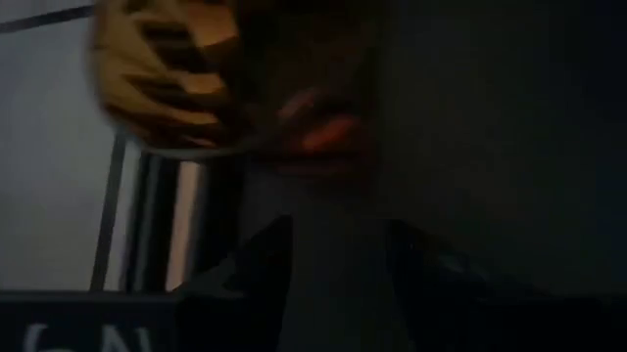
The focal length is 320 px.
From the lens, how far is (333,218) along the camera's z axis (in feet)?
0.468

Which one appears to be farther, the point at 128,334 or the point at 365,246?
the point at 365,246

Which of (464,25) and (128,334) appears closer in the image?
(128,334)

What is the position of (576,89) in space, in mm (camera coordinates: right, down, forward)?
(103, -36, 124)

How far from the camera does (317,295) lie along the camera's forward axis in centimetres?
14.0

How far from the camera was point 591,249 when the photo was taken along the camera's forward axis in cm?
11.6

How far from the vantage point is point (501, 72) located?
13.3cm

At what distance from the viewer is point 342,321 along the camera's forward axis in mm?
135

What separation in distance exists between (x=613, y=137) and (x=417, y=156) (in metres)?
0.071

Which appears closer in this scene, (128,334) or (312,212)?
(128,334)

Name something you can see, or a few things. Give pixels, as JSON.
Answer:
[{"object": "cup", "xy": [176, 88]}]

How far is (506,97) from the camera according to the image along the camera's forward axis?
0.131m

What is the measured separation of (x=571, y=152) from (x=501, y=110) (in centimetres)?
3.0

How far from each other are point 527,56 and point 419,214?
0.080 meters

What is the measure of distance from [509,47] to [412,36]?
4.1 cm

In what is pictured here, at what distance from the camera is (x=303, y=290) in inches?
5.60

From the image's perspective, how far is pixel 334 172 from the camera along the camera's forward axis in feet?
0.473

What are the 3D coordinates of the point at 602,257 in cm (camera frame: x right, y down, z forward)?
(10.4, 2.9, 11.4)
